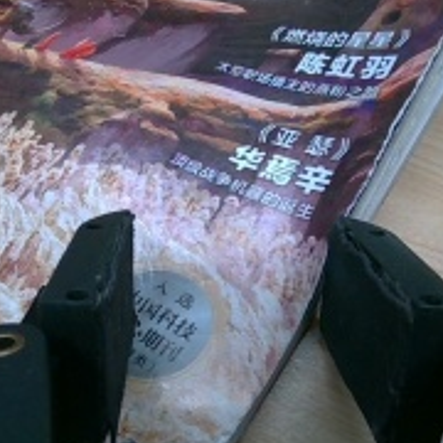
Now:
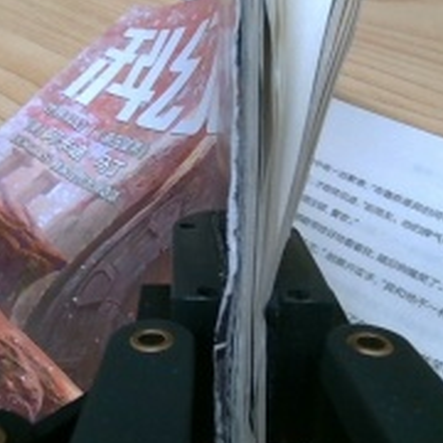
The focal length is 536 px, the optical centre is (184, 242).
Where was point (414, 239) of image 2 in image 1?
out of view
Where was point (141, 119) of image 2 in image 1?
out of view
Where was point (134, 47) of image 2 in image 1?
out of view
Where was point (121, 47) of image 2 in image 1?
out of view
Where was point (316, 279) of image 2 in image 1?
on the gripper
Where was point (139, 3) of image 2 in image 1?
out of view
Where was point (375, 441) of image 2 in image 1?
on the gripper
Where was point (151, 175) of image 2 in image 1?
out of view
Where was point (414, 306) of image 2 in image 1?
out of view
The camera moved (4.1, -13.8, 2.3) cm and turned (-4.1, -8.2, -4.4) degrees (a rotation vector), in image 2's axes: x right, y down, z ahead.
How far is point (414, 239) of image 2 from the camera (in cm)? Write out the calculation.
Same point in image 1: out of view, so can't triangulate
Depth ≈ 15.7 cm
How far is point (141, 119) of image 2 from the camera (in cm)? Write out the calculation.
Same point in image 1: out of view, so can't triangulate
Depth ≈ 20.1 cm
